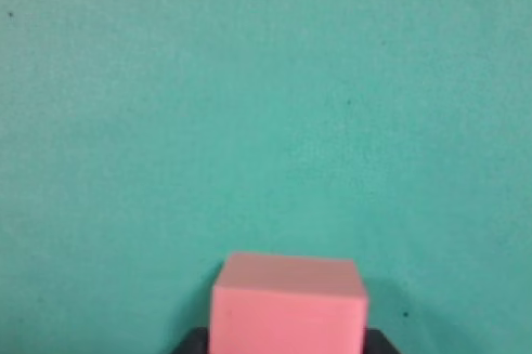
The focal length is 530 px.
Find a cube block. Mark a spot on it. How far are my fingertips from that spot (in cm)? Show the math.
Where the fingertips would meet: at (281, 330), depth ≈ 12.1 cm
Cube block: at (287, 324), depth ≈ 10.8 cm
Ahead = object depth − fingertip depth = 10.8 − 12.1 = -1.3 cm
Right of the fingertips ≈ 0.1 cm
Down from the fingertips ≈ -0.4 cm
Total distance = √(ahead² + right² + down²) = √((-1.3)² + 0.1² + (-0.4)²) = 1.4 cm
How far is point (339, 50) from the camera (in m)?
0.147
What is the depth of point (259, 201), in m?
0.149
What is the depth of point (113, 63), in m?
0.145
